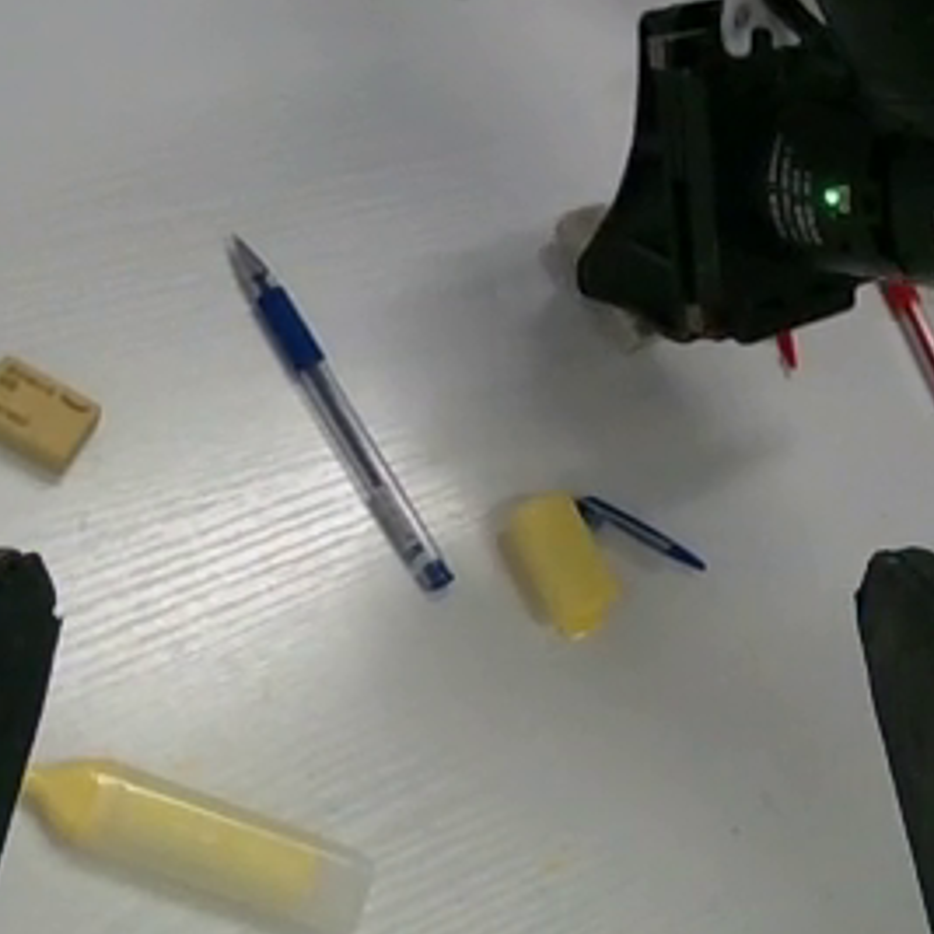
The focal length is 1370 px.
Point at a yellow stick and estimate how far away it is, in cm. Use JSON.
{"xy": [201, 837], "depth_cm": 35.9}
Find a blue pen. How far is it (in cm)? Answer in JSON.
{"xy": [337, 414], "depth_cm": 43.7}
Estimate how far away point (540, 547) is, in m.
0.426
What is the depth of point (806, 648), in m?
0.459
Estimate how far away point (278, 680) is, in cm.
39.5
